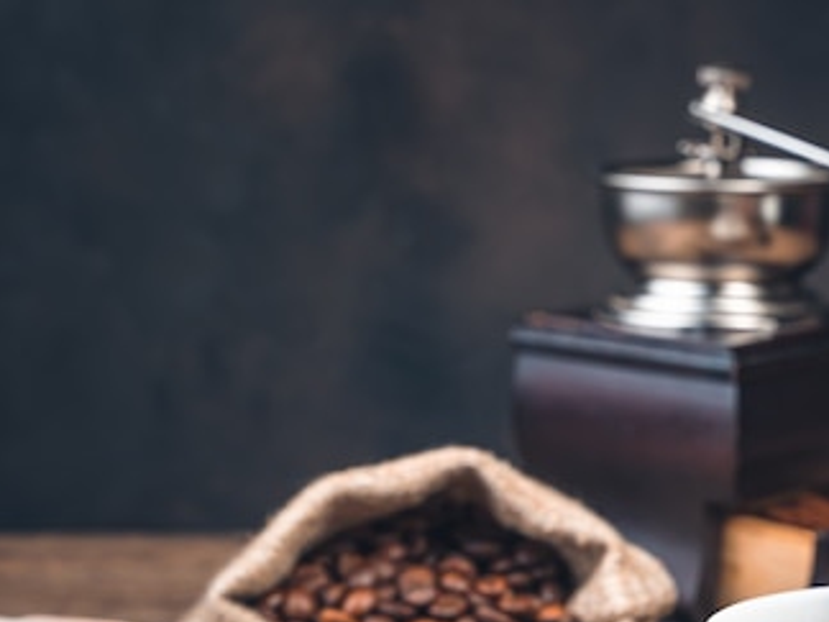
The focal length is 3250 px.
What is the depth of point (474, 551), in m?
0.854
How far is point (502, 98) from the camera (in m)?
1.145
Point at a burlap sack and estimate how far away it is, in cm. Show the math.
Location: (408, 485)
Edge pixels: (223, 572), (669, 577)
Size in the image = sqrt((669 - 223)^2 + (577 - 572)^2) = 446 px
Physical size: about 11.5 cm
Depth = focal length * physical size / size in the image = 3250 * 11.5 / 446 = 83.8 cm
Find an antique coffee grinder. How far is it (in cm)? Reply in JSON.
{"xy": [745, 364], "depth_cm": 87.6}
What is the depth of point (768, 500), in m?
0.894
